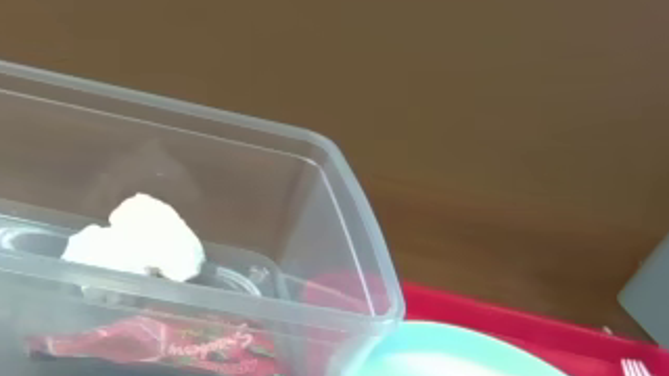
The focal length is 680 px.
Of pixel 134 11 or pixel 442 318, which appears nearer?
pixel 442 318

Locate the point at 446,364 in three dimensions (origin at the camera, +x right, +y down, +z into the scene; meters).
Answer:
(0.065, 0.107, 0.423)

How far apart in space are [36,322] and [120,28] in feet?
1.208

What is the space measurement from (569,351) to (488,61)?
0.861 ft

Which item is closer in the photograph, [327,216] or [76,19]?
[327,216]

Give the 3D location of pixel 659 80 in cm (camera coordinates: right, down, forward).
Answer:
(28.4, -9.5, 67.0)

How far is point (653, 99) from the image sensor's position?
679mm

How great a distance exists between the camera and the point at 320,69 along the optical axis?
60.4 cm

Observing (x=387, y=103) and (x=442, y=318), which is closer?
(x=442, y=318)

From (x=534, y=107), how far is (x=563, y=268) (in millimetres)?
148

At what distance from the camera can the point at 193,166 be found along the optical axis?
1.335 ft

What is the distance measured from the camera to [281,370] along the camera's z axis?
271 mm

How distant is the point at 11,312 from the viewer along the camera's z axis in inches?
9.30

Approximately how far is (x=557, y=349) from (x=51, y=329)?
358 mm

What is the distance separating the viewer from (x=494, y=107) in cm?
65.3

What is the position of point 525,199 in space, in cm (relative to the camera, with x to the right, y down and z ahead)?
(18.2, 1.2, 70.7)

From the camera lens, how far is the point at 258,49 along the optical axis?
1.914ft

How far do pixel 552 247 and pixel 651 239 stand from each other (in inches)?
5.93

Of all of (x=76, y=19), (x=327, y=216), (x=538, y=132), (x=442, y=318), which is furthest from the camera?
(x=538, y=132)

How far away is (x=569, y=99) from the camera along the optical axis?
2.173 ft

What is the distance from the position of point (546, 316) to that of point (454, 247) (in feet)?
0.297

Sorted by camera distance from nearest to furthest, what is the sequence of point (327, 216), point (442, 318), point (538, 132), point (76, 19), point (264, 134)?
point (327, 216), point (264, 134), point (442, 318), point (76, 19), point (538, 132)

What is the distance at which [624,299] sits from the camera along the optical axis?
599 mm
